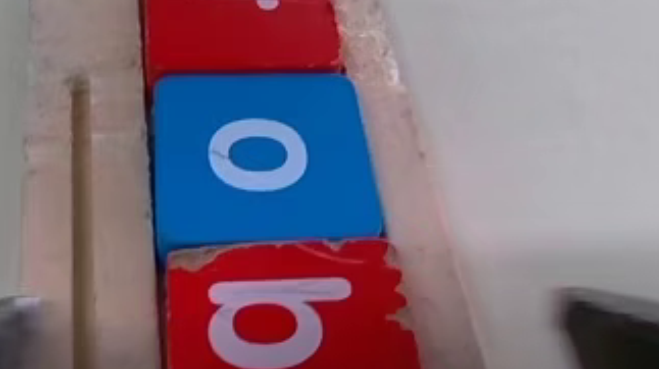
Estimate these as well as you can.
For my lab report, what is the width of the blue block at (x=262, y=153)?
Roughly 3.1 cm.

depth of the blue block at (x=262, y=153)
Looks like 11.7 cm.

